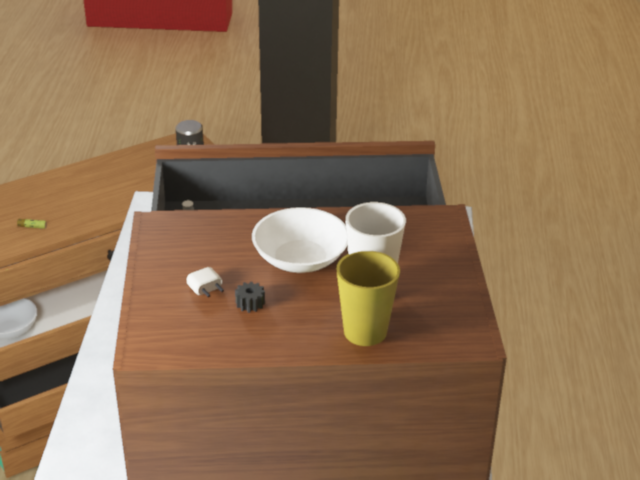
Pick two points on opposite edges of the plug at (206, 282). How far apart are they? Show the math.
Real size ≈ 3.6 cm
Endpoints: (192, 288), (219, 277)
Size in the image = √((219 - 192)² + (288 - 277)²) = 29 px
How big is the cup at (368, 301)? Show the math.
Real size ≈ 11.1 cm
Endpoints: (368, 250), (368, 345)
Size in the image = 345 - 250 = 95 px
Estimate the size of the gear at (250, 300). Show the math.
Real size ≈ 3.8 cm
Endpoints: (250, 281), (250, 311)
Size in the image = 311 - 281 = 30 px
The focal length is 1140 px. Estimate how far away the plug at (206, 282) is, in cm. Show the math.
Depth = focal length × real size / size in the image = 1140 × 3.6 / 29 = 141.5 cm
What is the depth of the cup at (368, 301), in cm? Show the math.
Depth = focal length × real size / size in the image = 1140 × 11.1 / 95 = 133.2 cm
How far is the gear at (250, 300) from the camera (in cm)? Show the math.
Depth = focal length × real size / size in the image = 1140 × 3.8 / 30 = 144.4 cm
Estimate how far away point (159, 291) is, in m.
1.420
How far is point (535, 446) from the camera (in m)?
2.827
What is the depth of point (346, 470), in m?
1.421
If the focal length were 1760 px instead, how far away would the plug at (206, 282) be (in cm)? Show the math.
Depth = focal length × real size / size in the image = 1760 × 3.6 / 29 = 218.5 cm
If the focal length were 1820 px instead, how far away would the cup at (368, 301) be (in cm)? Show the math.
Depth = focal length × real size / size in the image = 1820 × 11.1 / 95 = 212.7 cm
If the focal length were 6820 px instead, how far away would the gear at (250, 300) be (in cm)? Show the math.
Depth = focal length × real size / size in the image = 6820 × 3.8 / 30 = 863.9 cm
